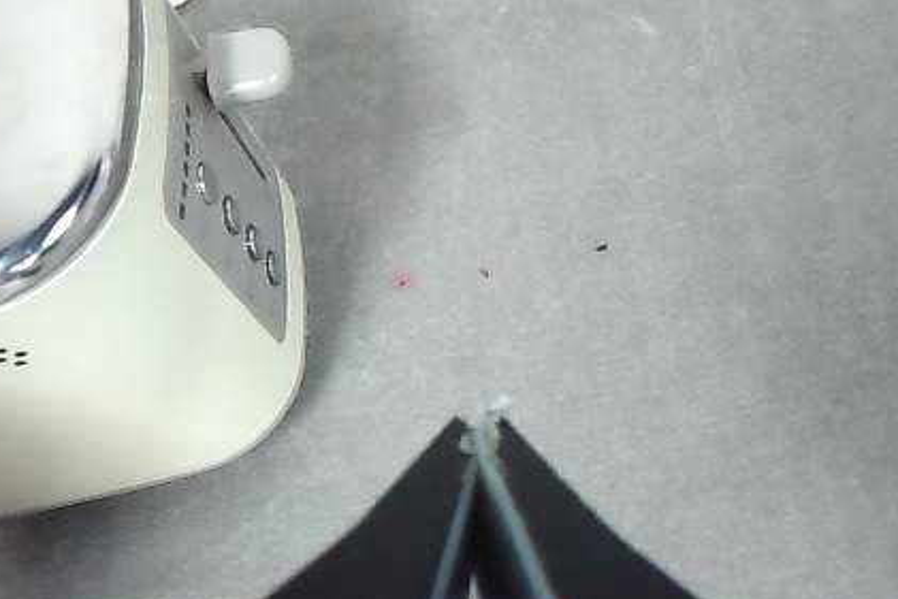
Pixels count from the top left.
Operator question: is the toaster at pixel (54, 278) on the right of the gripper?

No

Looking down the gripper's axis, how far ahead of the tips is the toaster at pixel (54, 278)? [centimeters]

11.4 cm

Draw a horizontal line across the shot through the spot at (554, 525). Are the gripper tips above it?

Yes

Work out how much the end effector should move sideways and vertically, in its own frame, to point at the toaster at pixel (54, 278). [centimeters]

11.3 cm to the left; 2.4 cm down

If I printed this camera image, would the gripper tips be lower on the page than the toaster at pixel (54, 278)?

Yes

